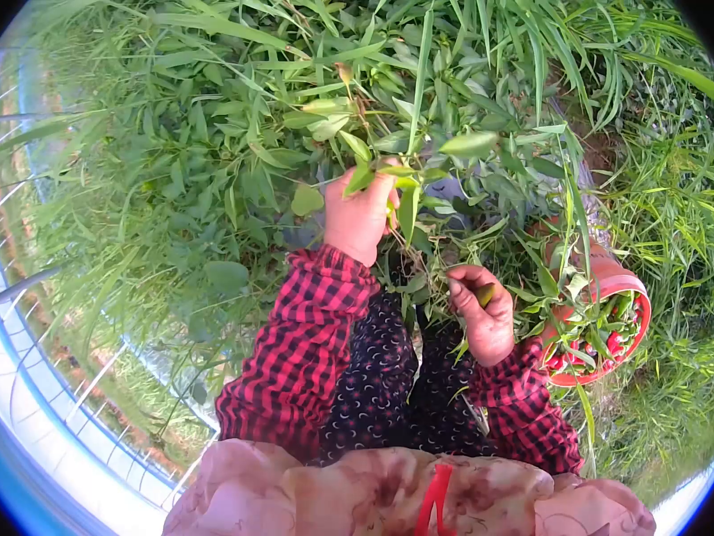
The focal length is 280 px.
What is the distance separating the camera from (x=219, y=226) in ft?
1.321

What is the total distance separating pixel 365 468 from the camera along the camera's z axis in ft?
0.584

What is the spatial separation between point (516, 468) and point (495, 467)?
0.072ft

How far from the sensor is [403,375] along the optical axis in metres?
0.453

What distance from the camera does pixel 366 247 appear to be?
0.809ft

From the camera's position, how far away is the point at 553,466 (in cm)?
19.2

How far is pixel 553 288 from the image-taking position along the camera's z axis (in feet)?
1.030

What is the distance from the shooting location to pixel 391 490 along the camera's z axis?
173mm

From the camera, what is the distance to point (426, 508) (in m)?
0.118

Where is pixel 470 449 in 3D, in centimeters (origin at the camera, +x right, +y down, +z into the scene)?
(18.9, 29.8, 35.3)

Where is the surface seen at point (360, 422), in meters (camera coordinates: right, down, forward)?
(0.007, 0.233, 0.369)

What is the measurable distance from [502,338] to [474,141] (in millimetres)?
201

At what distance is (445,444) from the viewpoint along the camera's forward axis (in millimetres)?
375

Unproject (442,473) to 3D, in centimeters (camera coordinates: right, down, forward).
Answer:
(5.7, 13.4, 13.7)
